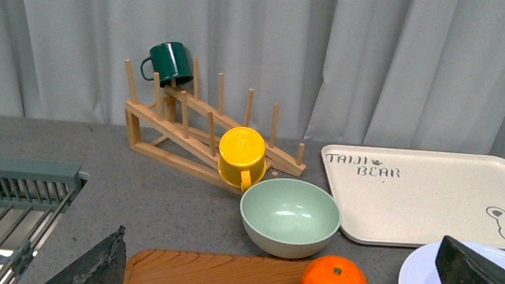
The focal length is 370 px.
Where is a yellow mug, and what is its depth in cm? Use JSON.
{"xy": [240, 167], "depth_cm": 53.2}
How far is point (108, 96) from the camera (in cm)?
79.0
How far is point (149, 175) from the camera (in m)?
0.66
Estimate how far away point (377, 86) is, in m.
0.74
